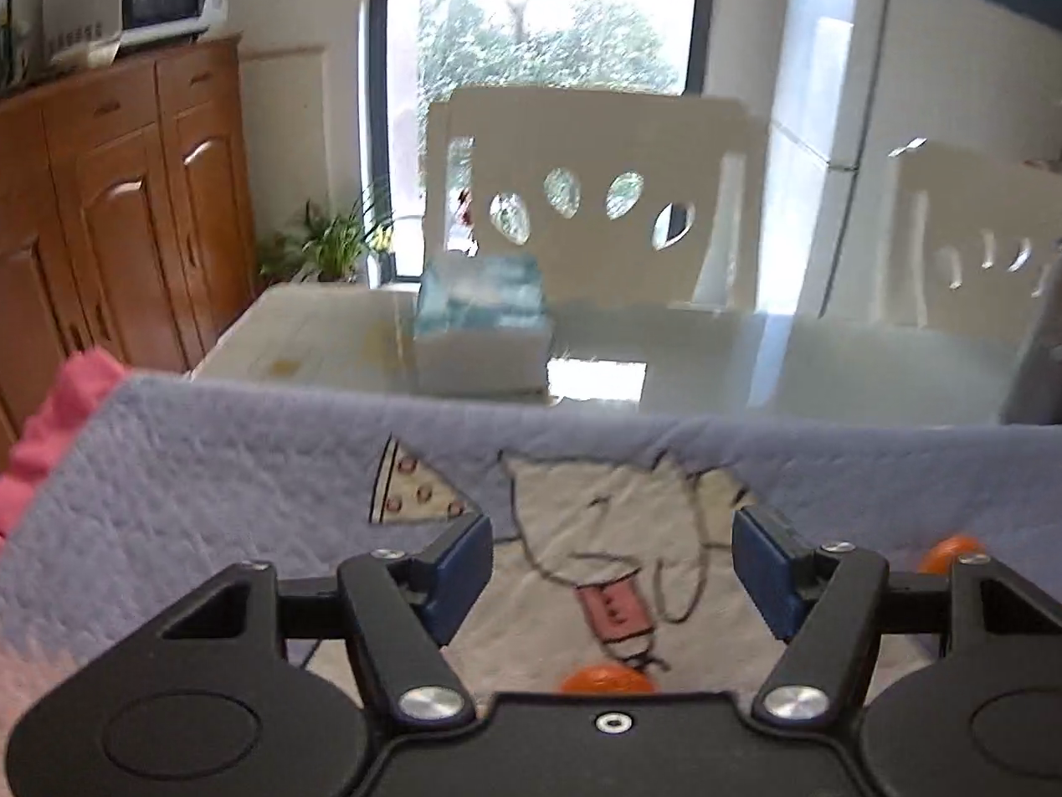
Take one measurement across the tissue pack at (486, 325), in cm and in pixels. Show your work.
Real size ~ 9.3 cm
Opposite edges: (413, 322), (551, 328)
Size in pixels = sqrt((551 - 413)**2 + (328 - 322)**2) = 138 px
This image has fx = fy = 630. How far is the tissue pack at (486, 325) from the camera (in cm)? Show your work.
Depth = focal length * real size / size in pixels = 630 * 9.3 / 138 = 42.5 cm
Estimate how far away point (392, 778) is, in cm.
4.8
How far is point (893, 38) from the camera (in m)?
0.930
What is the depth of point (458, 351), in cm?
40.0
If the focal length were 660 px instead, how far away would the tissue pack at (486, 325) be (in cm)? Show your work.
Depth = focal length * real size / size in pixels = 660 * 9.3 / 138 = 44.5 cm
